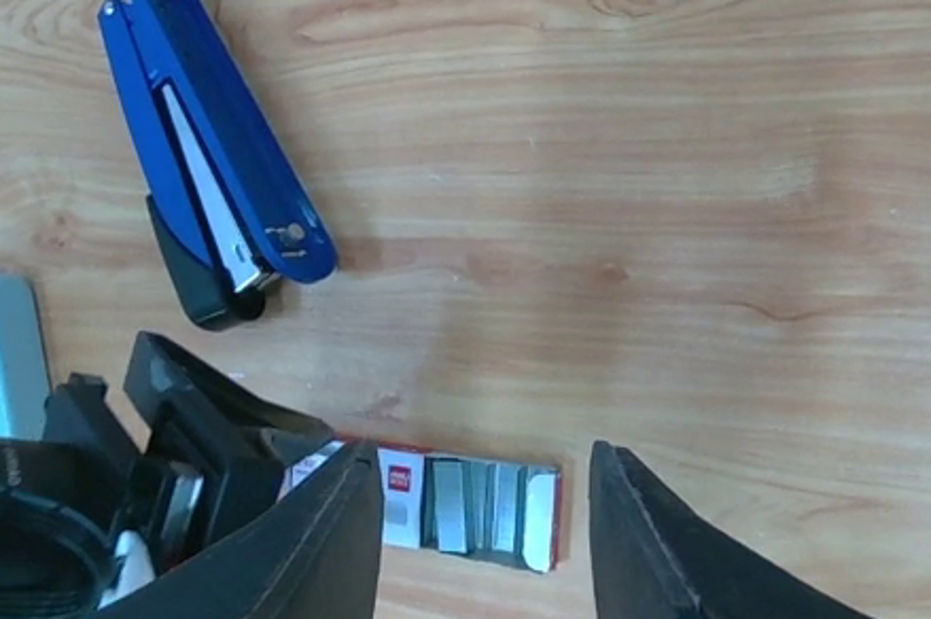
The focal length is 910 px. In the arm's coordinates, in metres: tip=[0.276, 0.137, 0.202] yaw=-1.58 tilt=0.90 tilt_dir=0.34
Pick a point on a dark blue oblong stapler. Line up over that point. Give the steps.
Dark blue oblong stapler: at (238, 227)
Spot straight below the gripper: (687, 378)
Error right in the picture ≈ -0.173 m
Error up in the picture ≈ 0.059 m
Picture right, in the arm's axes = (cos(yaw), sin(yaw)) = (cos(-1.58), sin(-1.58)) = (-0.009, -1.000)
Picture up, in the arm's axes = (-sin(yaw), cos(yaw)) = (1.000, -0.009)
Move = error right * picture right + error up * picture up = -0.173 * (-0.009, -1.000) + 0.059 * (1.000, -0.009) = (0.061, 0.172) m
Goal = tip + move = (0.276, 0.137) + (0.061, 0.172) = (0.337, 0.309) m
Length of the move = sqrt(0.061^2 + 0.172^2) = 0.182 m
Lined up before moving (within 0.02 m)? 0.182 >= 0.02, so no
